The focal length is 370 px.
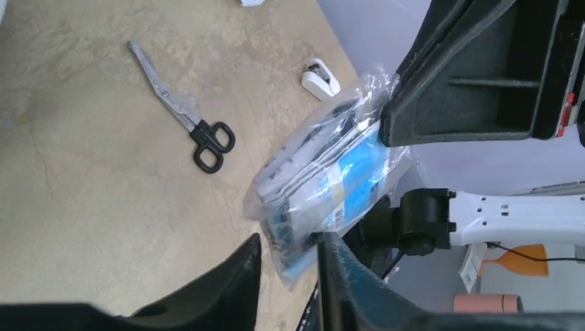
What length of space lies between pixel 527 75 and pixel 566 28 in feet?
0.073

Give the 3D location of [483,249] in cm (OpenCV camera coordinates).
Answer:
(52.9, 23.3, 97.0)

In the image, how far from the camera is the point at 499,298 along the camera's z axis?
0.760 metres

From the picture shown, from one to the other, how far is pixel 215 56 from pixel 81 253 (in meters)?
0.252

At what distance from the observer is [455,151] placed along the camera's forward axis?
757 mm

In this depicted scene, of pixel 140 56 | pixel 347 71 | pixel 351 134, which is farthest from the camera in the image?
pixel 347 71

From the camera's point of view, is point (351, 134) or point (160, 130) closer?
point (351, 134)

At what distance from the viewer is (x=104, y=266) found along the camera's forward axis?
0.300m

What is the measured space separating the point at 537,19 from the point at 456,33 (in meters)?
0.042

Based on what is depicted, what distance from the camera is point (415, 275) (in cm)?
68.8

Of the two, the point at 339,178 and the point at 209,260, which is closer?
the point at 339,178

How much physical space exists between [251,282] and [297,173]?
42 millimetres

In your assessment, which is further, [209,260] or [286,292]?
[286,292]

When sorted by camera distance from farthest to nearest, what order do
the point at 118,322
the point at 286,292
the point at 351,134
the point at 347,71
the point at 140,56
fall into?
the point at 347,71 > the point at 286,292 > the point at 140,56 > the point at 351,134 > the point at 118,322

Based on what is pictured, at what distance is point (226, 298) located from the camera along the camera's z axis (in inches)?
3.29

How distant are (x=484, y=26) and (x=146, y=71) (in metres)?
0.309

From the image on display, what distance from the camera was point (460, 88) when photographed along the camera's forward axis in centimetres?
14.5

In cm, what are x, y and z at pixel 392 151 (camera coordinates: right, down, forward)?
(4.0, -0.5, 14.4)

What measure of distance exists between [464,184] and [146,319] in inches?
33.31

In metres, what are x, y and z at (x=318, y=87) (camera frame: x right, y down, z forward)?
(0.038, -0.115, 0.542)

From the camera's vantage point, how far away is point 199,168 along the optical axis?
1.269 feet

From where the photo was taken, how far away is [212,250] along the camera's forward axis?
37.8 cm

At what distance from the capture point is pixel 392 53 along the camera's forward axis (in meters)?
0.678
